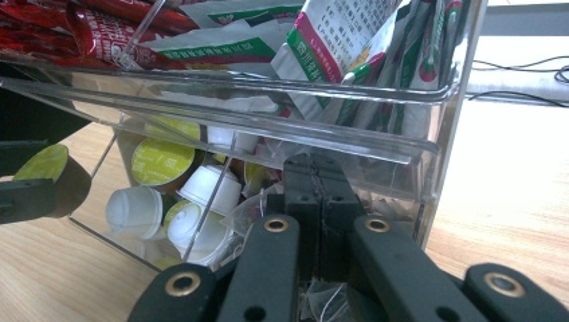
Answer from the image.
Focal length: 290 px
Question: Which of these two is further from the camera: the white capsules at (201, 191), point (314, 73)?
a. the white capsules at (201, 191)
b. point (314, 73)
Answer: a.

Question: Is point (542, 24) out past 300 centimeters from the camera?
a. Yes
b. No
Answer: b.

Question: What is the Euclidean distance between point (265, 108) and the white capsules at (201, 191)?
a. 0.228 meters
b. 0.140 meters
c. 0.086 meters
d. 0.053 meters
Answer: b.

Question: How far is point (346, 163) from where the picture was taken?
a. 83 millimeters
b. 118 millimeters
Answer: b.

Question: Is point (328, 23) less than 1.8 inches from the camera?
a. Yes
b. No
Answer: b.

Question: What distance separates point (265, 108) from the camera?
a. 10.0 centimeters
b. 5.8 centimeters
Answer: a.

